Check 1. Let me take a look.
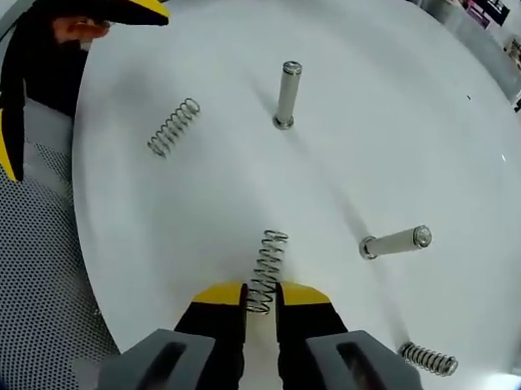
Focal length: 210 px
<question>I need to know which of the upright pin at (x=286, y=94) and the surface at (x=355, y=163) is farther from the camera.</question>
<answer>the surface at (x=355, y=163)</answer>
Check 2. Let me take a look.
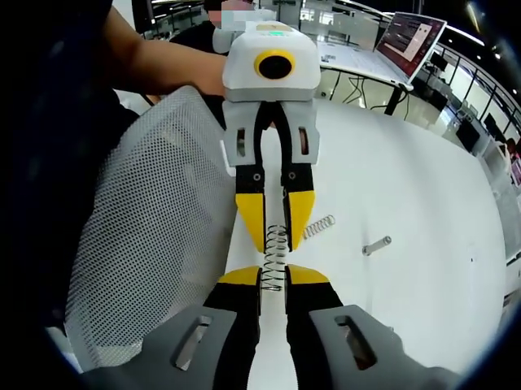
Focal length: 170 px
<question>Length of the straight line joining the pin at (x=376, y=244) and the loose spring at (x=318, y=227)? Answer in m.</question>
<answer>0.089 m</answer>
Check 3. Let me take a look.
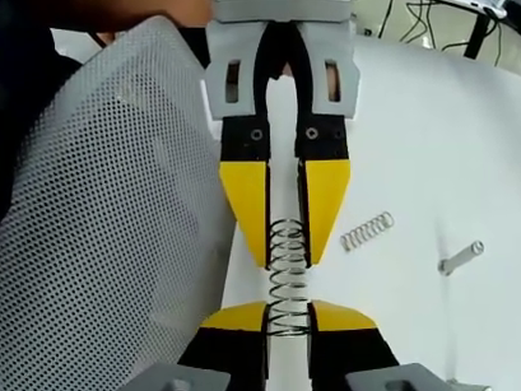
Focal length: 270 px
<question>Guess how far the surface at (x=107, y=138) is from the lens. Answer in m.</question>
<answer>0.172 m</answer>
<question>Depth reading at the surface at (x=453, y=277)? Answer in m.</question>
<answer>0.197 m</answer>
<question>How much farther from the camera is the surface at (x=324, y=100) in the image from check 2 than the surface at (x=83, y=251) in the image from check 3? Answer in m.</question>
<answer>0.287 m</answer>
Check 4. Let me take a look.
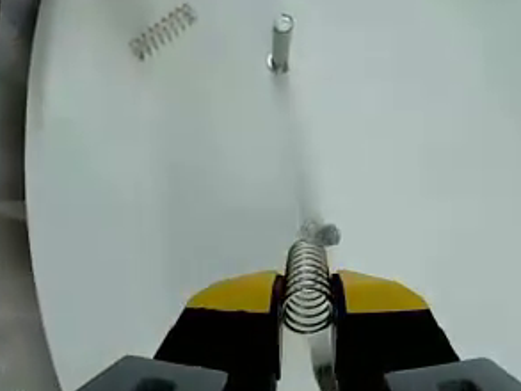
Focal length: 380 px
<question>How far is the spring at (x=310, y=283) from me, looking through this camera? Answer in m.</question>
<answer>0.121 m</answer>
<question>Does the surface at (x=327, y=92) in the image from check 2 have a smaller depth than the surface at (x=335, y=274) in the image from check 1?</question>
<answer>no</answer>
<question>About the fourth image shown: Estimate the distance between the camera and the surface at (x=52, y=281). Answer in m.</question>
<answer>0.239 m</answer>
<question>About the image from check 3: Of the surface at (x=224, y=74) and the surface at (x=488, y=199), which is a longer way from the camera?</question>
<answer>the surface at (x=488, y=199)</answer>
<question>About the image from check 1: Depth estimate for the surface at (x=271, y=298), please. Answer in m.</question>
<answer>0.120 m</answer>
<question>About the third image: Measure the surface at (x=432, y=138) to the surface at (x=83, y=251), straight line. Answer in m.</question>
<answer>0.379 m</answer>
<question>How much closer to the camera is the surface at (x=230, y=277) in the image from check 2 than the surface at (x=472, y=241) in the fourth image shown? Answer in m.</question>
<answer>0.148 m</answer>
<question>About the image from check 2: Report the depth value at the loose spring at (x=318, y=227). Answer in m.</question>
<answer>0.242 m</answer>
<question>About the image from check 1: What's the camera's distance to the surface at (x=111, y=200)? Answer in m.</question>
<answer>0.137 m</answer>
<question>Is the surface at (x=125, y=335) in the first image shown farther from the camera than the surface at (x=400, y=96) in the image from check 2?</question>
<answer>no</answer>
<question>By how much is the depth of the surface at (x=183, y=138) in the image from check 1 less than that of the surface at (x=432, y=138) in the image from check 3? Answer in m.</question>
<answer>0.129 m</answer>
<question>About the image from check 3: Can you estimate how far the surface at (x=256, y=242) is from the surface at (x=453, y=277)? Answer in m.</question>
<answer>0.204 m</answer>
